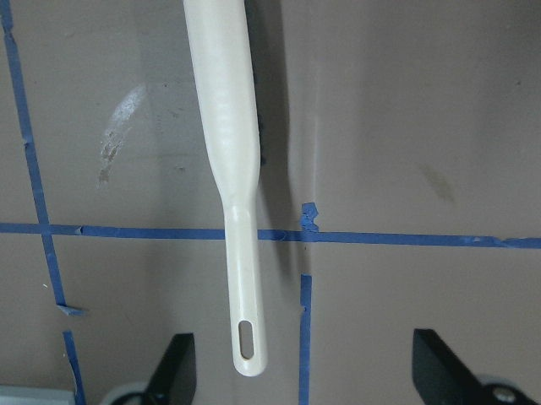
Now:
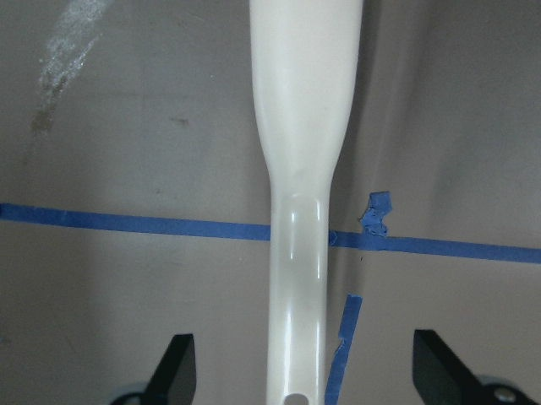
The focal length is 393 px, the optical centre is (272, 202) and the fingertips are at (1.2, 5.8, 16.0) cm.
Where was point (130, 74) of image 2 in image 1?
[150, 145]
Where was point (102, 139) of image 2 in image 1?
[138, 183]
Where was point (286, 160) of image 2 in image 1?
[226, 188]
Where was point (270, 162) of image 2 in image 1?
[219, 189]
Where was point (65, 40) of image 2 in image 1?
[114, 129]
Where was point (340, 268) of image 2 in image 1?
[292, 256]
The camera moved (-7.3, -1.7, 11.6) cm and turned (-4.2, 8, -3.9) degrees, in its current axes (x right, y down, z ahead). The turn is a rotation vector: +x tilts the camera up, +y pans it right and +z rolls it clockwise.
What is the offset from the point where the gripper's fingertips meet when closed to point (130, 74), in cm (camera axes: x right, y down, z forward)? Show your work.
Same point in image 1: (150, 145)
Lens distortion: small
Corrected for the turn = (150, 145) rotated by (4.2, -8, 3.9) degrees = (90, 100)
Disparity in x = 90 - 130 = -40 px
Pixels from centre = 90 - 272 = -182 px
Depth = (focal length * move right - pixels from centre * move ahead) / disparity = (393 * (-7.3) - (-182) * 11.6) / (-40) = (-2868.9 - (-2111.2)) / (-40) = -757.7 / (-40) = 18.9 cm
Right of the camera = (x - centre x) * depth / focal length = (130 - 272) * 18.9 / 393 = -6.8 cm
Down from the camera = (y - centre y) * depth / focal length = (74 - 202) * 18.9 / 393 = -6.2 cm
Offset = (right, down, depth) - fingertips = (-6.8, -6.2, 18.9) - (1.2, 5.8, 16.0) = (-8.0, -12.0, 2.9) cm
If I closed now, would that point be between the fingertips? no
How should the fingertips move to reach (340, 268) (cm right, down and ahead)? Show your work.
Same point in image 1: (292, 256)
Lens distortion: small
Corrected for the turn = (292, 256) rotated by (4.2, -8, 3.9) degrees = (234, 226)
Disparity in x = 234 - 340 = -106 px
Pixels from centre = 234 - 272 = -38 px
Depth = (focal length * move right - pixels from centre * move ahead) / disparity = (393 * (-7.3) - (-38) * 11.6) / (-106) = (-2868.9 - (-440.8)) / (-106) = -2428.1 / (-106) = 22.9 cm
Right of the camera = (x - centre x) * depth / focal length = (340 - 272) * 22.9 / 393 = 4.0 cm
Down from the camera = (y - centre y) * depth / focal length = (268 - 202) * 22.9 / 393 = 3.8 cm
Offset = (right, down, depth) - fingertips = (4.0, 3.8, 22.9) - (1.2, 5.8, 16.0) = (2.8, -2.0, 6.9) cm
If I closed now, would that point be between the fingertips? no
